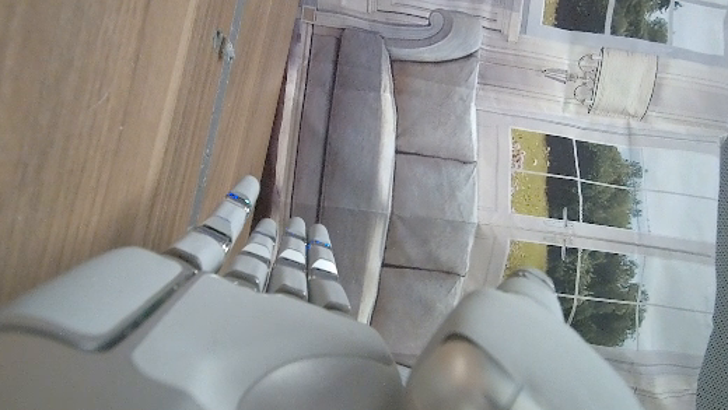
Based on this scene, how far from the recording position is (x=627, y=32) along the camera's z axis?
640 millimetres

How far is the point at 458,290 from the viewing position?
0.564 metres

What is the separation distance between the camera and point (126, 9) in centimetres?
14.4

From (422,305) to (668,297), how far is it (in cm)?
45.0

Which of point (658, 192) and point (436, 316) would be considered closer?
point (436, 316)

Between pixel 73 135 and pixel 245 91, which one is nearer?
pixel 73 135

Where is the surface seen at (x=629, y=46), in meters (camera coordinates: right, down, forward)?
(0.501, -0.276, 0.640)

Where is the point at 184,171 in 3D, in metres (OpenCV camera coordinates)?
(-0.141, -0.024, 0.237)

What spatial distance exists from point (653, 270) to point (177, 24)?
2.560ft

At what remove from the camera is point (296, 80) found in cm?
56.0

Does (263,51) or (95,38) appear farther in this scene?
(263,51)

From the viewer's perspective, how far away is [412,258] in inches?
21.88

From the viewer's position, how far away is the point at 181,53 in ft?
0.661

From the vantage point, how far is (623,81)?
0.640 meters

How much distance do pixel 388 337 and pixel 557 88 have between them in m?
0.541

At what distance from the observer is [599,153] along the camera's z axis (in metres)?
0.620

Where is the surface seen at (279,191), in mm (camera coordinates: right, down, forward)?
(-151, -22, 544)

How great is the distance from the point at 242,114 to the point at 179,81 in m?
0.165

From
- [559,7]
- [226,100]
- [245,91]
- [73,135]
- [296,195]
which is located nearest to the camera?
[73,135]

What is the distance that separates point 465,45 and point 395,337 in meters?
0.515

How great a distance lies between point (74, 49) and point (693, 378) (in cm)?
94.9

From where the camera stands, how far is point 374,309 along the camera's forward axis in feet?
1.825

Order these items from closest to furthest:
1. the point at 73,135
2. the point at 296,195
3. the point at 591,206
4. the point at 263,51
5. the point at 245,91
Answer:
the point at 73,135, the point at 245,91, the point at 263,51, the point at 296,195, the point at 591,206
